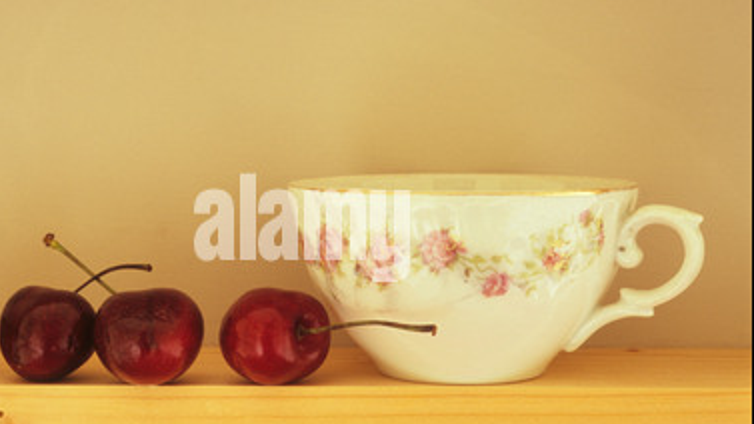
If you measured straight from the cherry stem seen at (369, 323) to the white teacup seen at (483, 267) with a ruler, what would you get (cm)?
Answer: 3.3 centimeters.
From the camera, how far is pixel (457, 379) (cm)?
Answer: 42.9 centimeters.
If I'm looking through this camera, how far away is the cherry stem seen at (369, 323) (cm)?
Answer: 42.6 centimeters.
